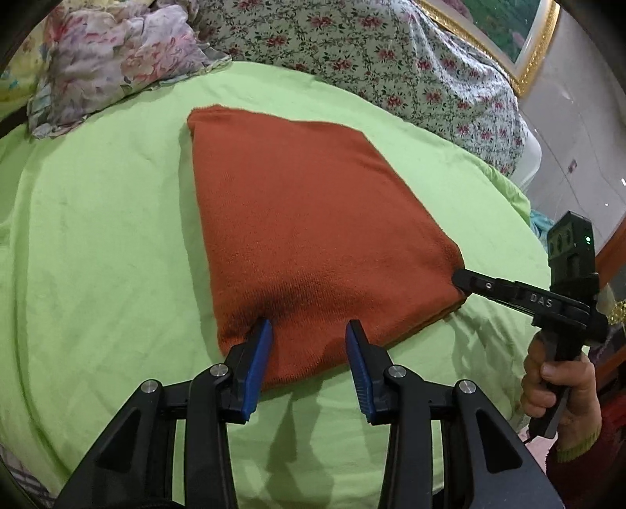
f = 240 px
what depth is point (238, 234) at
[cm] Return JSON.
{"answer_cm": 13.4}
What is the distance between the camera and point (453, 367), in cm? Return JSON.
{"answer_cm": 17.5}
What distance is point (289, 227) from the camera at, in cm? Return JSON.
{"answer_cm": 14.9}
